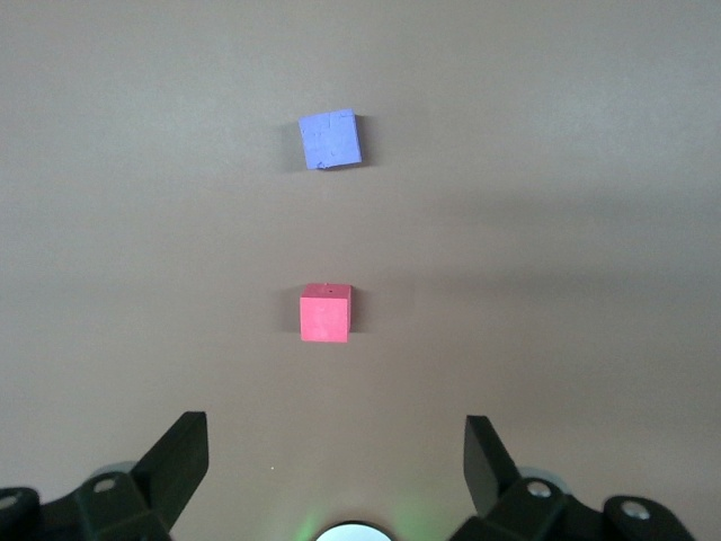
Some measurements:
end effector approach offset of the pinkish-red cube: 386mm
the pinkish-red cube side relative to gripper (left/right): left
